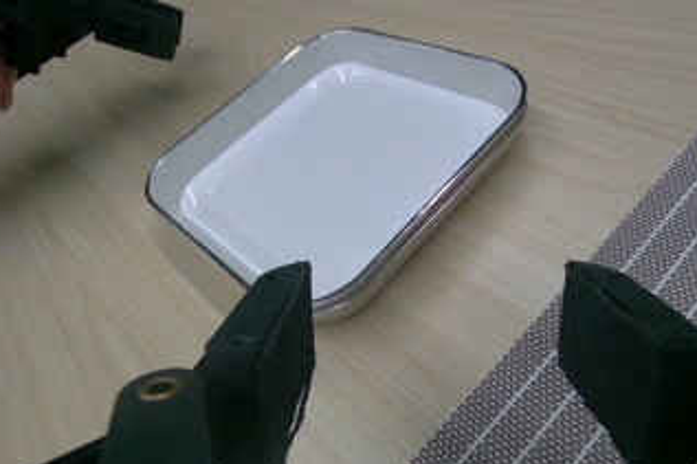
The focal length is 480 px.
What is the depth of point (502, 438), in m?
0.153
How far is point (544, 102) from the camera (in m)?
0.237
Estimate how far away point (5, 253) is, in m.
0.282
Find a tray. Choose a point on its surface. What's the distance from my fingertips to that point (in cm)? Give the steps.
Where the fingertips would meet: pixel (432, 300), depth: about 11.2 cm
Tray: pixel (357, 155), depth: about 24.6 cm
Forward = object depth - fingertip depth = 24.6 - 11.2 = 13.4 cm
Right of the fingertips: about -2.8 cm
Down from the fingertips: about -6.5 cm
Total distance = sqrt(forward^2 + right^2 + down^2) = sqrt(13.4^2 + (-2.8)^2 + (-6.5)^2) = 15.2 cm
